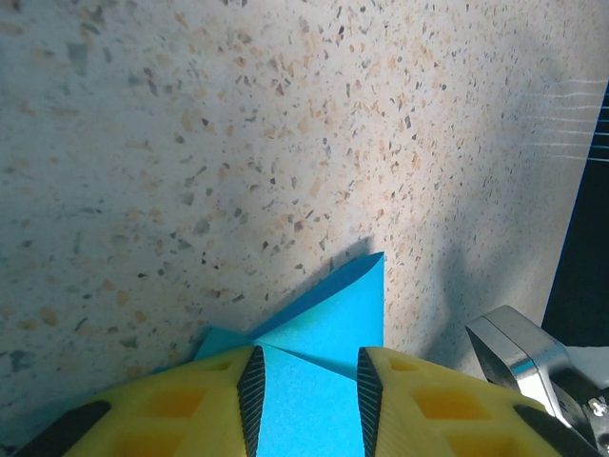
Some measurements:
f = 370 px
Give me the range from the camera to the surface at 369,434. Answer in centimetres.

Around 7.8 centimetres.

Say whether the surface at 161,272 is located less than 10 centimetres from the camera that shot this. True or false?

true

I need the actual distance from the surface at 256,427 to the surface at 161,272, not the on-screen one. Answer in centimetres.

Roughly 4.4 centimetres in a straight line.

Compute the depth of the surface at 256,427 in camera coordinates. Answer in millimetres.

Close to 87 millimetres.

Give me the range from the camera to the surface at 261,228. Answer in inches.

3.5 inches, roughly.

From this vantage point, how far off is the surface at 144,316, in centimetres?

The depth is 7.2 centimetres.

